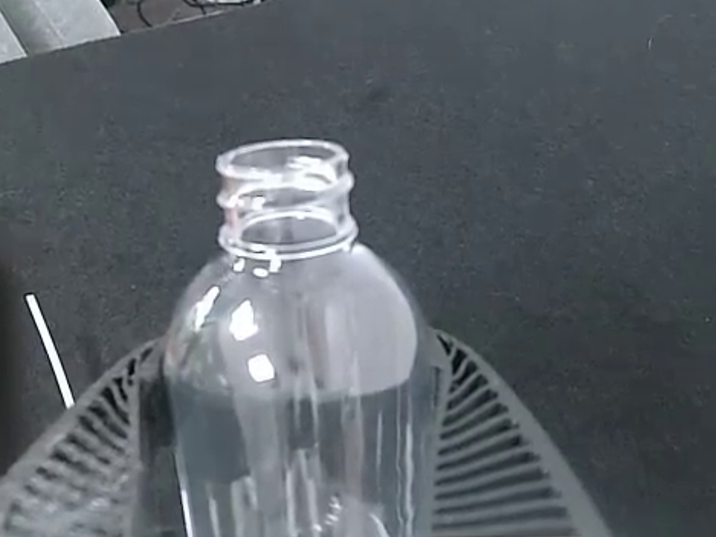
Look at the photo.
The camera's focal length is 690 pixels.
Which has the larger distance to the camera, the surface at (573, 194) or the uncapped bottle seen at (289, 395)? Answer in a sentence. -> The farther one is the surface at (573, 194).
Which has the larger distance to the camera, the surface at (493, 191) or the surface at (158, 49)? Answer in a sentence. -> The farther one is the surface at (158, 49).
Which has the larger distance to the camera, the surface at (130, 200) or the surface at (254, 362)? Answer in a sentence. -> The farther one is the surface at (130, 200).
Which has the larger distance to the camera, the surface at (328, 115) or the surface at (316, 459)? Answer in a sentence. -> The farther one is the surface at (328, 115).
